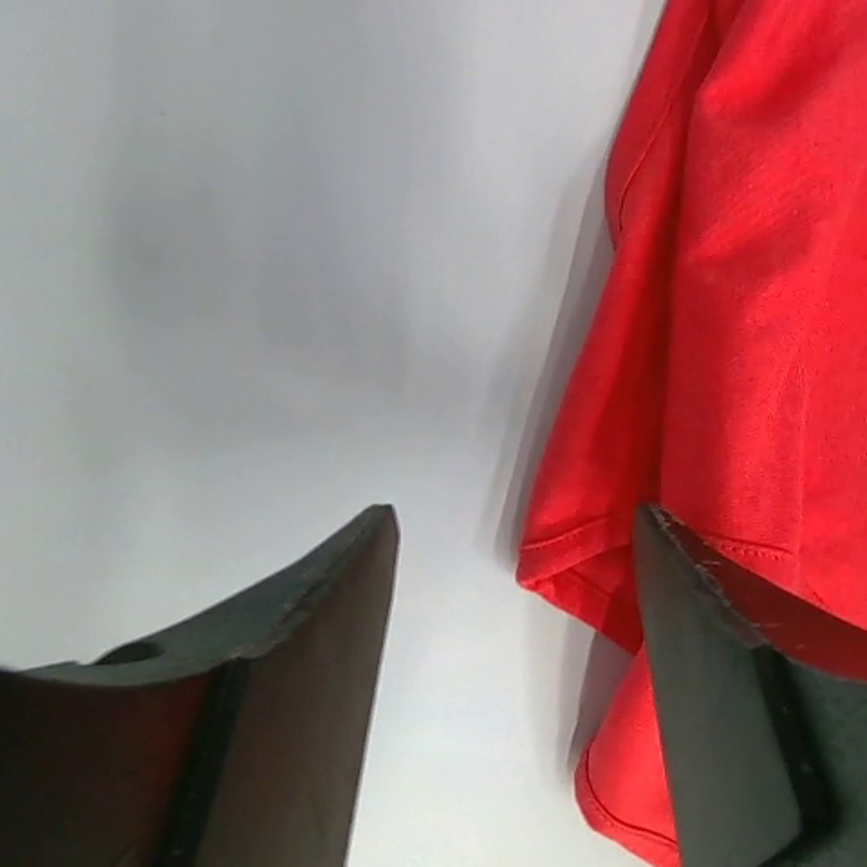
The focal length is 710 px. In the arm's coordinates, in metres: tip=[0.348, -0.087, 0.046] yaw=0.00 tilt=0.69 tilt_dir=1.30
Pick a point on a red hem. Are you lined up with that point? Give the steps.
Red hem: at (764, 548)
Going straight down, the gripper lands at: (482, 476)
Error right in the image ≈ 0.057 m
Error up in the image ≈ -0.009 m
Image right, in the arm's axes = (cos(yaw), sin(yaw)) = (cos(0.00), sin(0.00)) = (1.000, 0.000)
Image up, in the arm's axes = (-sin(yaw), cos(yaw)) = (0.000, 1.000)
Move = error right · image right + error up · image up = 0.057 · (1.000, 0.000) + (-0.009) · (0.000, 1.000) = (0.057, -0.009) m
New position = tip + move = (0.348, -0.087) + (0.057, -0.009) = (0.405, -0.096) m
Distance to move = √(0.057² + (-0.009)²) = 0.058 m
Lined up (within 0.02 m)? 0.058 ≥ 0.02, so no
